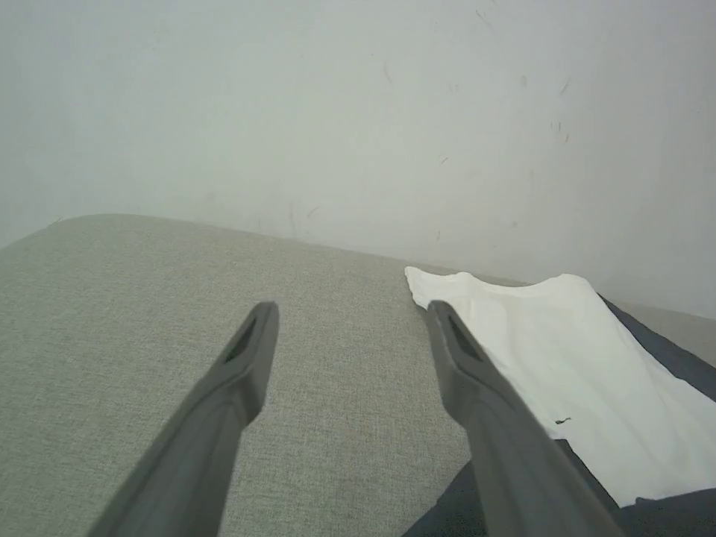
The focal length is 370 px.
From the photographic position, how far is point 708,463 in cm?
25.5

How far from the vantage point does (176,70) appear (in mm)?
545

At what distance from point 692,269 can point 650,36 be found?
435 mm

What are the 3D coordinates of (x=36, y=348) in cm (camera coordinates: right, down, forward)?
(-23.2, 5.8, 26.4)

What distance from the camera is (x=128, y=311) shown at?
311 mm

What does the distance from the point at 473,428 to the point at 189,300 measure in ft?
1.029

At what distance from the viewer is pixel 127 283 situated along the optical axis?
348 millimetres

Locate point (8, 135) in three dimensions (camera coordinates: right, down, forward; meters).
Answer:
(-0.589, -0.224, 0.602)

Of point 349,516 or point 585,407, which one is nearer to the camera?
point 349,516

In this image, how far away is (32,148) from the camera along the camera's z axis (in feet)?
2.011

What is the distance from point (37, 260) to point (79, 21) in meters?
0.390

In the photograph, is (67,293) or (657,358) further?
(657,358)

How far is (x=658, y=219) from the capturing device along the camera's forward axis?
2.047ft

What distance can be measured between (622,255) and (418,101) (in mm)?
471

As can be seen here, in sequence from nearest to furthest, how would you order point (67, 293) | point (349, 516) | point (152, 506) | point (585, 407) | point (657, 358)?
point (152, 506) → point (349, 516) → point (585, 407) → point (67, 293) → point (657, 358)

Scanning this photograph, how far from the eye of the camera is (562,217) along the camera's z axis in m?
0.630

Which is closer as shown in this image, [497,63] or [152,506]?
[152,506]

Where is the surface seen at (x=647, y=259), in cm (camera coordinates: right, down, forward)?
(53.6, -1.7, 66.2)

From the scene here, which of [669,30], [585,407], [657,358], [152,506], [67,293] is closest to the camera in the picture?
[152,506]

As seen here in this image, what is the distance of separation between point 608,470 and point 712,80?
0.621 meters

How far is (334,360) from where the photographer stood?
0.291 metres

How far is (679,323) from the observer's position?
0.487m

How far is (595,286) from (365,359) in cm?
60.0
